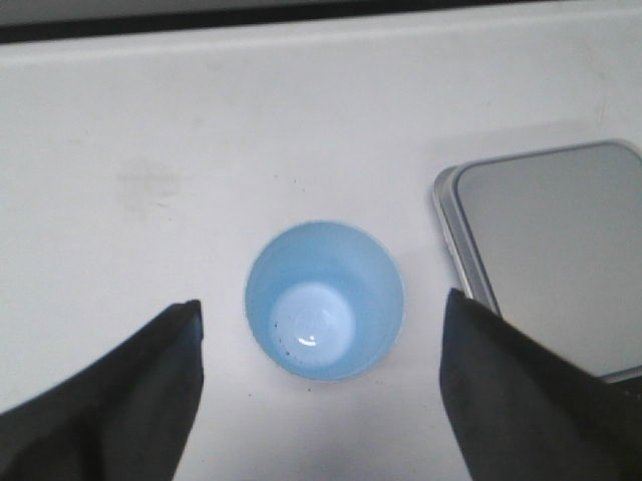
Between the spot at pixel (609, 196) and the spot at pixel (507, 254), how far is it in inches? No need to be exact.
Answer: Estimated: 3 inches.
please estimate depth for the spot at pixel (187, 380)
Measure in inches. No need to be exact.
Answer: 4 inches.
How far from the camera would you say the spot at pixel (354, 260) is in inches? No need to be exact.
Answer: It's 11 inches away.
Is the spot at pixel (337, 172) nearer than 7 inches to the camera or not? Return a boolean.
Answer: false
